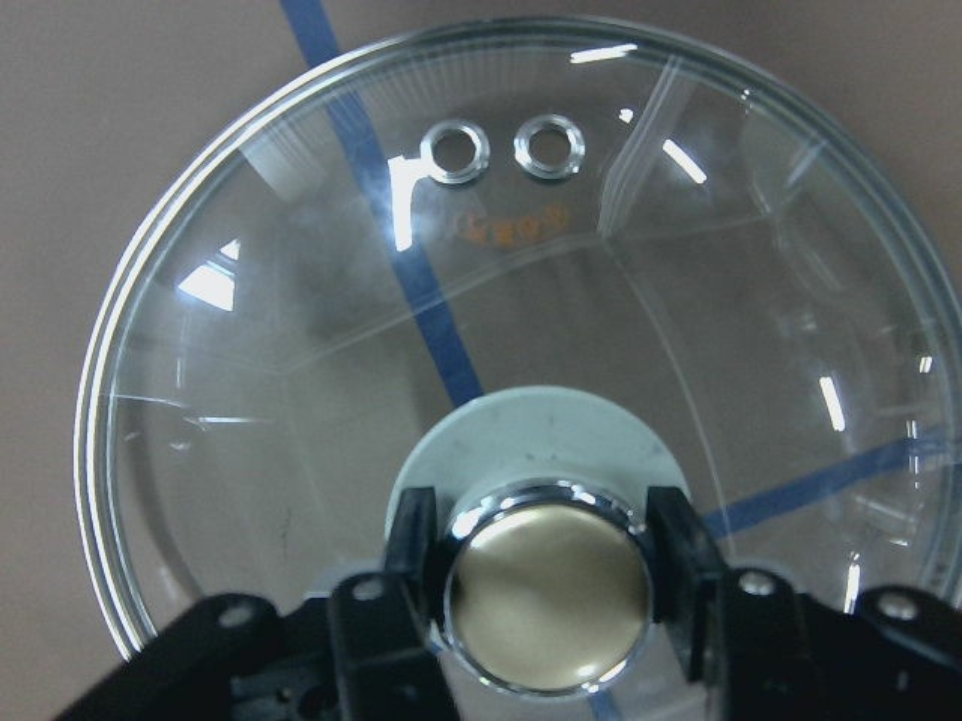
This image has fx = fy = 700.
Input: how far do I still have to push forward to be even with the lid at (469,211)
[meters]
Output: 0.053 m ahead.
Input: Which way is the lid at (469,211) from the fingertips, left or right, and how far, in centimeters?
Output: Something like 1.9 cm to the left.
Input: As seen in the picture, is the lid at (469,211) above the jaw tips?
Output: Yes.
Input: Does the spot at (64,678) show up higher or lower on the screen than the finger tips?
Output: The spot at (64,678) is lower in the camera image.
